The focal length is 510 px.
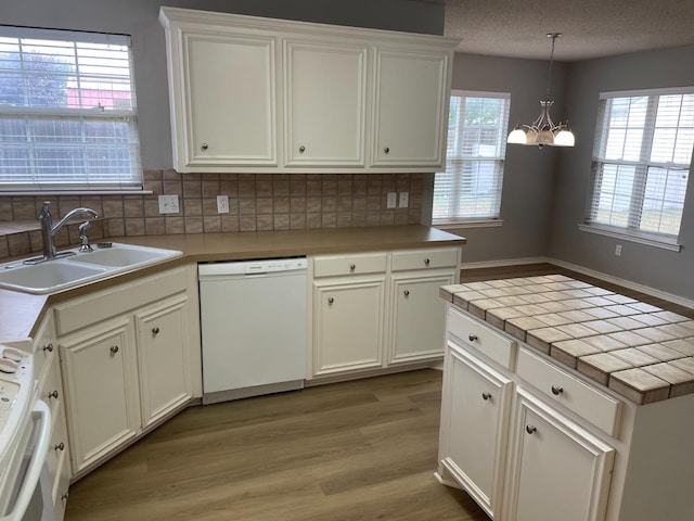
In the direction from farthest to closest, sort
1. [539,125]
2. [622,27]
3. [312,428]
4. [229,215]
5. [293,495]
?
[539,125], [622,27], [229,215], [312,428], [293,495]

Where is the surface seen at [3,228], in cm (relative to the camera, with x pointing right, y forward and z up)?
(-178, 263, 17)

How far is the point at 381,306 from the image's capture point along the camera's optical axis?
3160 mm

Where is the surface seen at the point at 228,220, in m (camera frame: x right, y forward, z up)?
(-0.77, 3.28, 0.26)

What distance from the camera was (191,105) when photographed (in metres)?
2.78

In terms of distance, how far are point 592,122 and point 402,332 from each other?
404cm

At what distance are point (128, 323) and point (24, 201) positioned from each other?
111 centimetres

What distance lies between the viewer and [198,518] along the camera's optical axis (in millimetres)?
2072

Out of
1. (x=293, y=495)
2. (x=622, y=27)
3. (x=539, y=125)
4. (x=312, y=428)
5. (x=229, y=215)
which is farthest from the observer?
(x=539, y=125)

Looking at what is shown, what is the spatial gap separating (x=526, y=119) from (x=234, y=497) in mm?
5280

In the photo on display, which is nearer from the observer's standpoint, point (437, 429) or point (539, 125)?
point (437, 429)

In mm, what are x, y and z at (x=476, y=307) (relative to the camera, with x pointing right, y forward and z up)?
(498, 1946, -181)

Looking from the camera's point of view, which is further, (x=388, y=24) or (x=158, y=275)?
(x=388, y=24)

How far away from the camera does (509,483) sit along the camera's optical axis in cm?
183

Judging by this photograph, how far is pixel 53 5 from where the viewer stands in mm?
2717

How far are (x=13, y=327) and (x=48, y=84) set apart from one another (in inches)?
70.2

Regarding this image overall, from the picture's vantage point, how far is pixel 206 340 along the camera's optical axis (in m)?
2.81

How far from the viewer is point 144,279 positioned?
2420 millimetres

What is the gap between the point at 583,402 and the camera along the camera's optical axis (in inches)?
58.1

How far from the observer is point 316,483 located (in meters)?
2.30

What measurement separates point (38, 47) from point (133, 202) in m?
0.95

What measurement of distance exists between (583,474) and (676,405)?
326 mm
